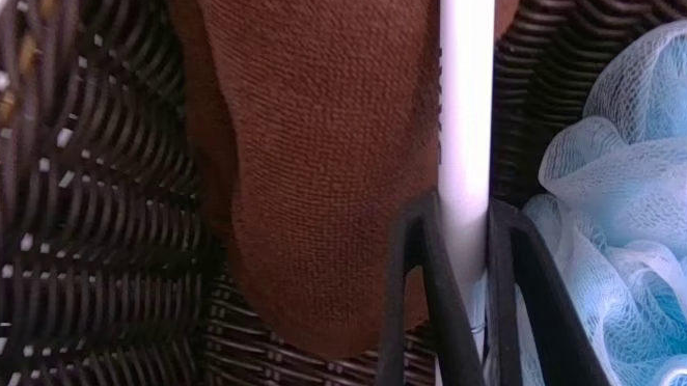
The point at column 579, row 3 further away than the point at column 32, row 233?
Yes
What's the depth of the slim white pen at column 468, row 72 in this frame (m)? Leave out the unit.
0.112
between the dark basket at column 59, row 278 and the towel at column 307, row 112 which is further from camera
dark basket
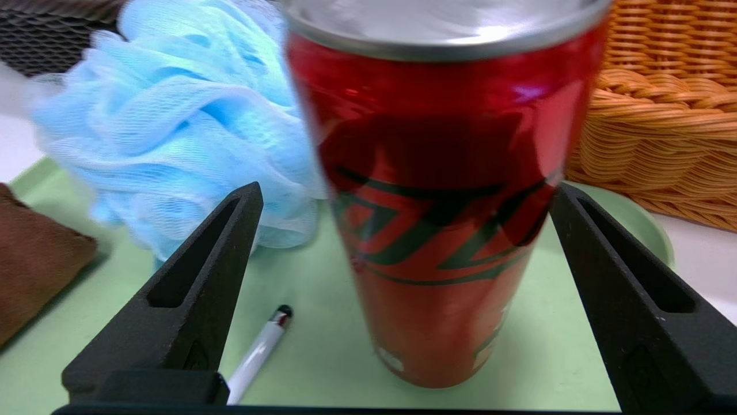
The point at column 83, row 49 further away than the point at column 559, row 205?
Yes
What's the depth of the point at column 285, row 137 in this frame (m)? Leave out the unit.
0.149
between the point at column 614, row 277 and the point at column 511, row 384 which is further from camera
point at column 511, row 384
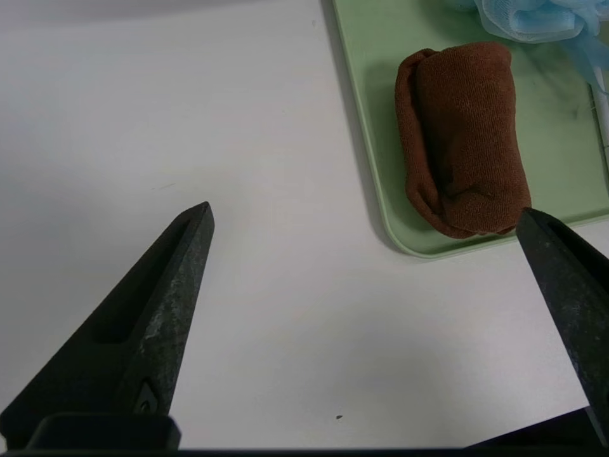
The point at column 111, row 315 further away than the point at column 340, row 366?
No
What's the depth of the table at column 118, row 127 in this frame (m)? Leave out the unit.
0.299
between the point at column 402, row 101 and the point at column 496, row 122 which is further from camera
point at column 402, row 101
